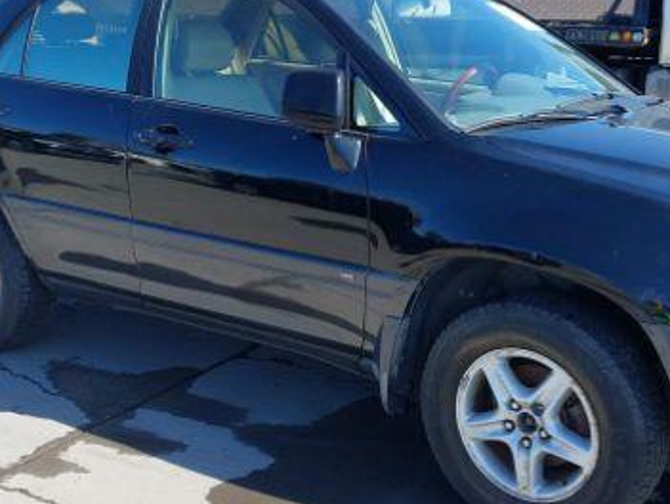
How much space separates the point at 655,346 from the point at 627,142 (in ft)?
2.57

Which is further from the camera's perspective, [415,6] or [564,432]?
[415,6]

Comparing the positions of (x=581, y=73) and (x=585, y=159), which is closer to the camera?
(x=585, y=159)

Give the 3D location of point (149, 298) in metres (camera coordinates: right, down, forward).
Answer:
(-0.77, 0.19, 4.11)

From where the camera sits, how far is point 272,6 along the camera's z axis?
3767mm

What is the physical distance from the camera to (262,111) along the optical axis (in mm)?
3648

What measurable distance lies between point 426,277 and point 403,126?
520 millimetres

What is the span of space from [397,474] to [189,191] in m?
1.34

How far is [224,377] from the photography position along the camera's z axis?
452cm

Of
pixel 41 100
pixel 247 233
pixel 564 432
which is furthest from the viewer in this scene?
pixel 41 100

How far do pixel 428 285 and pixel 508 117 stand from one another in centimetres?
70

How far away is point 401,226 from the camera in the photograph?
320 centimetres

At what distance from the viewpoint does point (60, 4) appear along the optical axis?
4.43m

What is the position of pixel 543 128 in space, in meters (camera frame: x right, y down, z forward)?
(0.72, -0.43, 3.29)

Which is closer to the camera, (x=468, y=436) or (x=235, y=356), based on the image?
(x=468, y=436)

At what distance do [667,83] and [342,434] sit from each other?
621 cm

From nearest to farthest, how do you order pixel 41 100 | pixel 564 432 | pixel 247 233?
pixel 564 432, pixel 247 233, pixel 41 100

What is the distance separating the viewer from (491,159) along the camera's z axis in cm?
307

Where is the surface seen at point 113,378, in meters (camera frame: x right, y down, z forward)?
(-1.01, 0.58, 4.52)

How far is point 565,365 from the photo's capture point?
9.51 ft

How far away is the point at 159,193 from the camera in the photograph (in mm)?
3881

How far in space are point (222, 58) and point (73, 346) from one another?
1.83 metres

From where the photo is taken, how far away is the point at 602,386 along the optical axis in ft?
9.28
